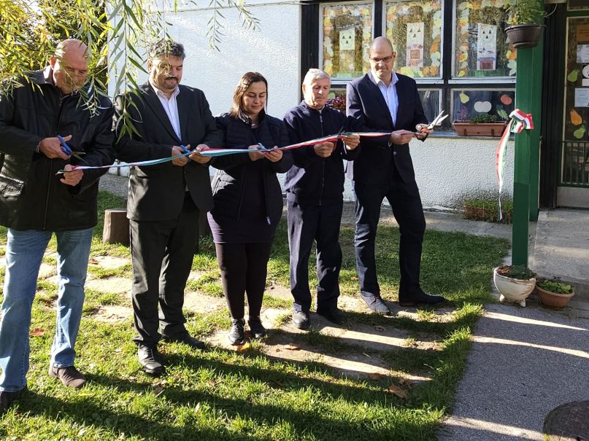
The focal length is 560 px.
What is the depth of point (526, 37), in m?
4.54
